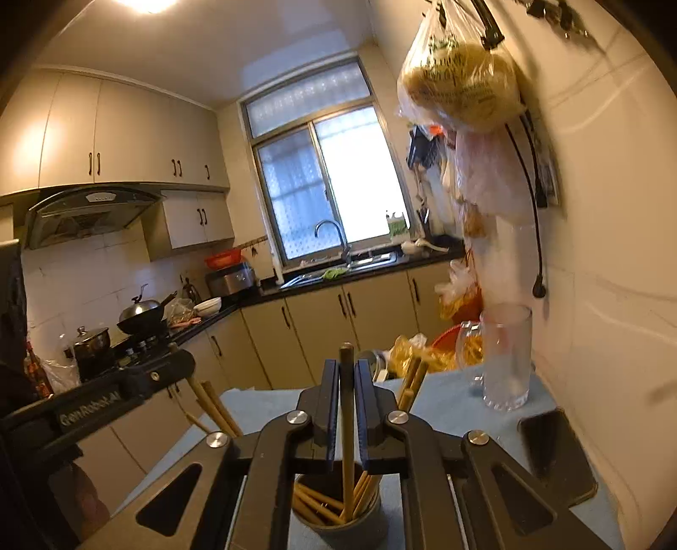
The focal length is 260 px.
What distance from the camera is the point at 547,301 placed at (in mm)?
473

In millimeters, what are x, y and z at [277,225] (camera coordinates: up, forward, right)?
(638, 2164, -568)

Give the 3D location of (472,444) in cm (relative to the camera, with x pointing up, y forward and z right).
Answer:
(-4.5, 6.4, 4.0)

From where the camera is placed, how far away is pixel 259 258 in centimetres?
212.3

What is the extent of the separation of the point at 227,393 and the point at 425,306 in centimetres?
111.4

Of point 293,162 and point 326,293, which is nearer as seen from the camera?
point 326,293

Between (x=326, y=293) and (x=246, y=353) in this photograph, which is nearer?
(x=326, y=293)

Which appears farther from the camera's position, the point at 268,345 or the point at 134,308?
the point at 268,345

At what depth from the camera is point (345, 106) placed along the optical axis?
1.713 m

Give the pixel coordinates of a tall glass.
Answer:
(505, 360)

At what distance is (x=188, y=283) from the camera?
1.818m

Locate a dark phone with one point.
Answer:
(558, 448)

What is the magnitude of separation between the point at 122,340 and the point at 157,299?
18.55 inches

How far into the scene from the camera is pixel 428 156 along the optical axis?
1.332 metres

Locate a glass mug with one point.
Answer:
(467,346)

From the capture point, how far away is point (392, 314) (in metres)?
1.448

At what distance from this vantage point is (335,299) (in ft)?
4.898

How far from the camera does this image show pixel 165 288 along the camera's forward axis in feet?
5.302

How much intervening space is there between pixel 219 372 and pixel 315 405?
149.1 cm

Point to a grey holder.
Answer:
(338,528)

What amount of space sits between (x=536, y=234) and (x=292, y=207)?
1.986 m
